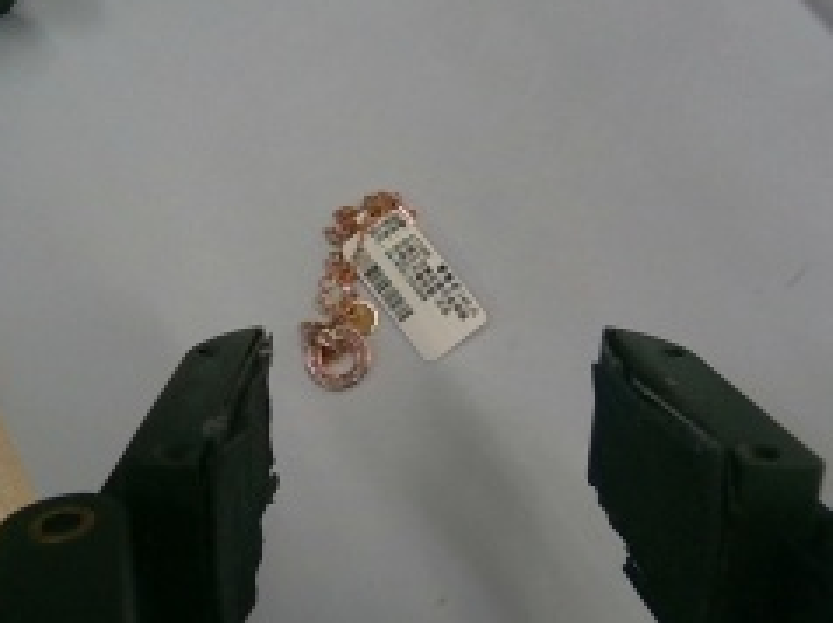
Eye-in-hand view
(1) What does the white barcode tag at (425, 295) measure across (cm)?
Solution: 1.4 centimetres.
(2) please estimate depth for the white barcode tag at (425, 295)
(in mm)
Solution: 154 millimetres.
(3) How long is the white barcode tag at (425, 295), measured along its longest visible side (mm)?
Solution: 30 millimetres.
